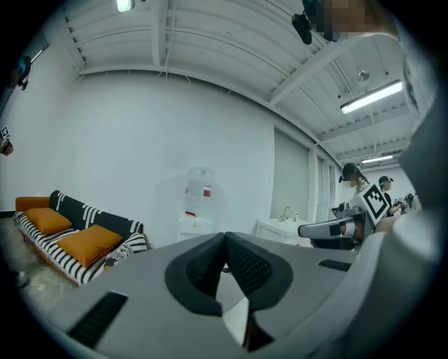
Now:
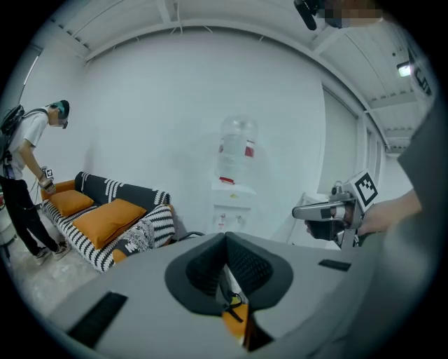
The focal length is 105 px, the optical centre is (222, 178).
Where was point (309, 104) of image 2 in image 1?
[259, 149]
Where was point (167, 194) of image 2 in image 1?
[141, 224]
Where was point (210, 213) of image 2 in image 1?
[178, 239]
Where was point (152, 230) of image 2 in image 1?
[132, 253]
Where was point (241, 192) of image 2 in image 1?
[201, 223]
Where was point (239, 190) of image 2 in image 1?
[200, 221]
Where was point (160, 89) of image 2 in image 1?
[142, 132]
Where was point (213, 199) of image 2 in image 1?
[180, 228]
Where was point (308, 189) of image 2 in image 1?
[260, 216]
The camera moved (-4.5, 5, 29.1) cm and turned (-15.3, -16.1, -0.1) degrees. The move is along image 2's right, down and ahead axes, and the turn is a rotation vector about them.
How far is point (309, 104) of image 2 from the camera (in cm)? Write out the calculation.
Same point in image 1: (259, 149)
Lens distortion: too large to triangulate
Estimated depth ≈ 88.4 cm
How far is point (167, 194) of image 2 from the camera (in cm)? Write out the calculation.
Same point in image 1: (141, 224)
Lens distortion: too large to triangulate
Estimated depth ≈ 92.2 cm
